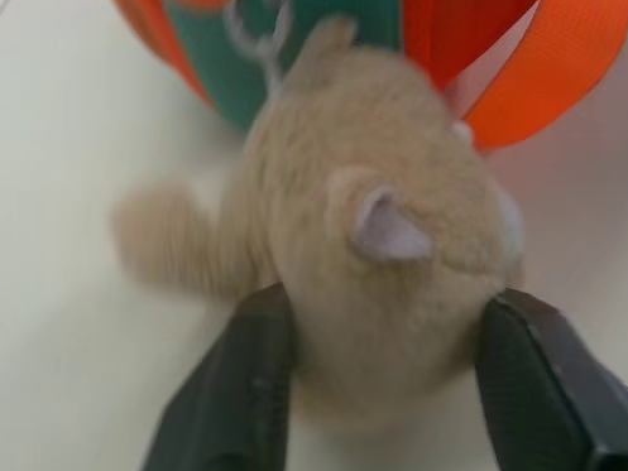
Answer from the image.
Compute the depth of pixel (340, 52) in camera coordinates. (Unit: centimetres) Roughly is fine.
It's 11 centimetres away.
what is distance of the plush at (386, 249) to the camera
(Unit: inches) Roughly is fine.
3 inches or so.
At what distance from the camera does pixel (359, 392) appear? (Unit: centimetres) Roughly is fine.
Depth: 9 centimetres.
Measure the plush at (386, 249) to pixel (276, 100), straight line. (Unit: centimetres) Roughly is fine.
Looks like 4 centimetres.
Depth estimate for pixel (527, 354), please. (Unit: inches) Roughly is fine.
Its depth is about 3 inches.
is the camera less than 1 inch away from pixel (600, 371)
No.
